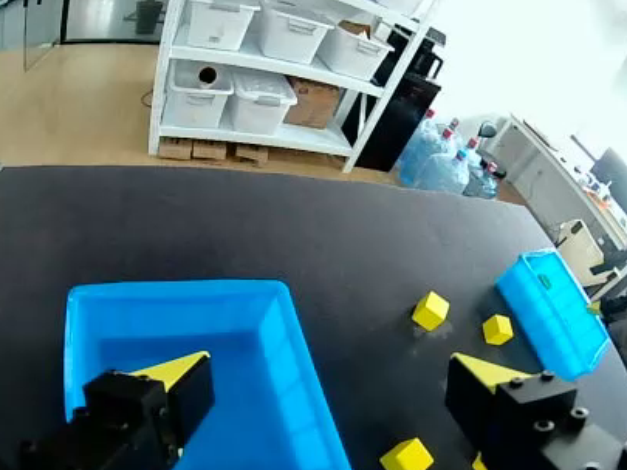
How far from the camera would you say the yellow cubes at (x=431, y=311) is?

Approximately 35 centimetres.

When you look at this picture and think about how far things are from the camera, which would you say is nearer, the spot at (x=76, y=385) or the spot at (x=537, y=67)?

That would be the spot at (x=76, y=385).

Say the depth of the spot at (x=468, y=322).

40 centimetres, roughly.

